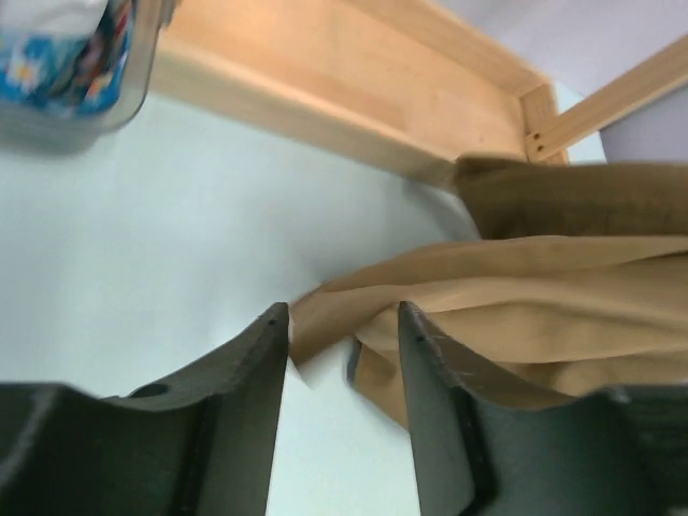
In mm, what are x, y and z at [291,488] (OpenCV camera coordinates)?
(-42, 172, 315)

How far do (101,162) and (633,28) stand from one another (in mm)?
837

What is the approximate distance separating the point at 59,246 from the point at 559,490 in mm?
316

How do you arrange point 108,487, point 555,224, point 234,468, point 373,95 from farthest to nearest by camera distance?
1. point 373,95
2. point 555,224
3. point 234,468
4. point 108,487

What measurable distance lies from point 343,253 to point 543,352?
0.641ft

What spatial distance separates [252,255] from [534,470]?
317 mm

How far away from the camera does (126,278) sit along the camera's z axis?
0.292 m

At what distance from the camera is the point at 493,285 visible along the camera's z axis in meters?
0.268

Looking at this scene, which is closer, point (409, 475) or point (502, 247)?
point (502, 247)

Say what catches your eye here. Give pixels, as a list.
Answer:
- skirt (517, 280)

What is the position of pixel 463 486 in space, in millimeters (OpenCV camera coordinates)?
(20, 38, 71)

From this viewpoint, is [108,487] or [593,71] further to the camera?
[593,71]

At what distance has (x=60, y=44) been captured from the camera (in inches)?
8.83

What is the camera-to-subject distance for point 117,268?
291 millimetres

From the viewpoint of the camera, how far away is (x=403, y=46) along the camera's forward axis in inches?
21.41

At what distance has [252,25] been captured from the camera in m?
0.415

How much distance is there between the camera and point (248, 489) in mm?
90

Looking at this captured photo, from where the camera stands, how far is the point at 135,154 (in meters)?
0.320
